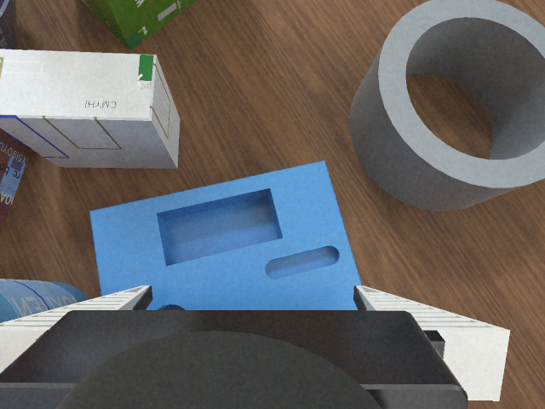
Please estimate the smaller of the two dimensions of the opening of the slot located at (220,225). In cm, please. 2.5
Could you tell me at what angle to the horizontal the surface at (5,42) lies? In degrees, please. 62
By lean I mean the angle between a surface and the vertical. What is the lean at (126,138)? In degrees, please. 0
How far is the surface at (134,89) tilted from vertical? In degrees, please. 90
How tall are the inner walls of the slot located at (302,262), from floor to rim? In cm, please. 0.6
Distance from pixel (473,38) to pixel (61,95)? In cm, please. 20.4
